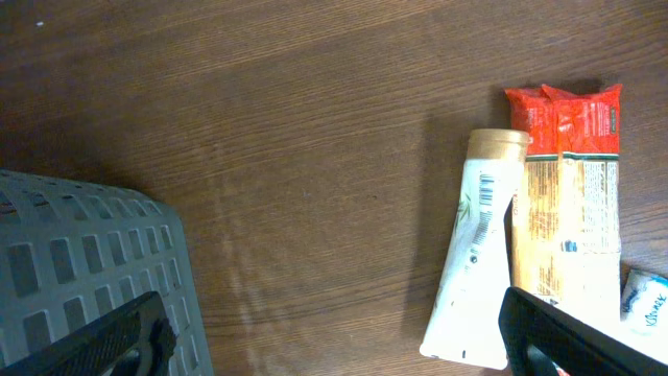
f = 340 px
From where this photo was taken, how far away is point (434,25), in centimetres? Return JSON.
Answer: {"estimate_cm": 33.4}
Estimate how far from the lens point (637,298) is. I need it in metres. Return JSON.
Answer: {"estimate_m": 0.306}
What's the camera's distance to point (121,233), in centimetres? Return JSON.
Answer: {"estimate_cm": 25.2}
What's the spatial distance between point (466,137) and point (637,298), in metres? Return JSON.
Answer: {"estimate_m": 0.212}
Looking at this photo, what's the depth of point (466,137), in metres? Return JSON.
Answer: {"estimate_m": 0.330}
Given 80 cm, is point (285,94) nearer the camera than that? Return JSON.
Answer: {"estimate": true}
